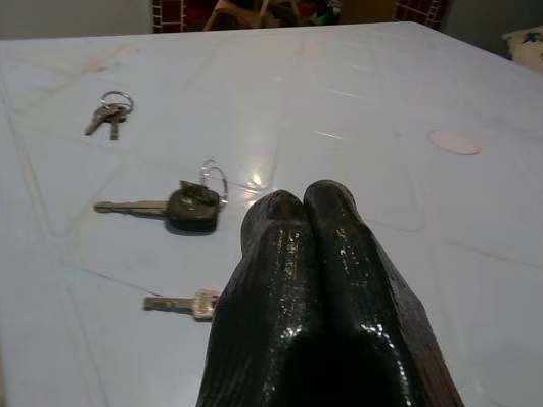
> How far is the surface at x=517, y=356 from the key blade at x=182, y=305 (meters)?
0.181 metres
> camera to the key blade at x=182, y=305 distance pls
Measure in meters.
0.224 metres
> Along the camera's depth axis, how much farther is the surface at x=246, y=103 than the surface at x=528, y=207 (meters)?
0.092 metres
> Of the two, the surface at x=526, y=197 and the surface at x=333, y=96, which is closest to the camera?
the surface at x=526, y=197
